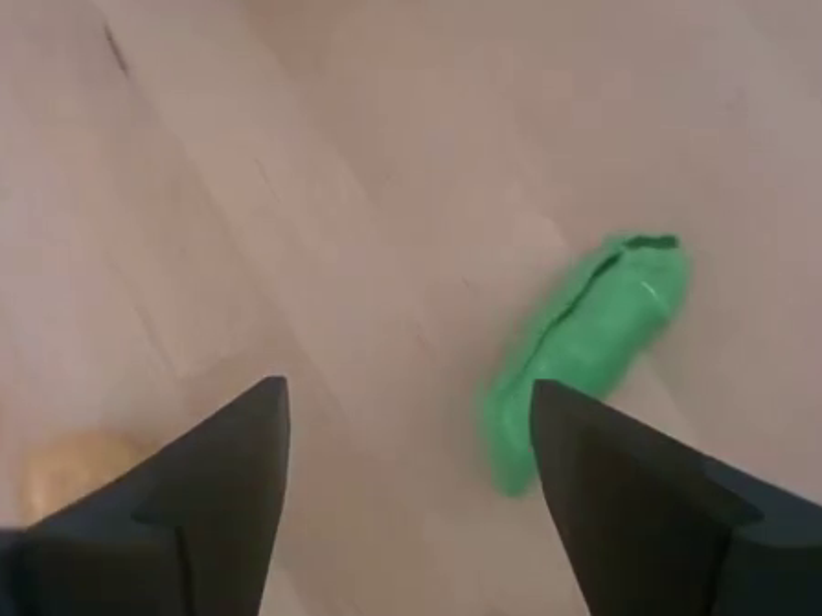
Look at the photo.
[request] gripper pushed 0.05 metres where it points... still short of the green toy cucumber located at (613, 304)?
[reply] Yes.
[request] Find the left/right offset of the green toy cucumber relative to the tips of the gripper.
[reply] 0.062 metres to the right.
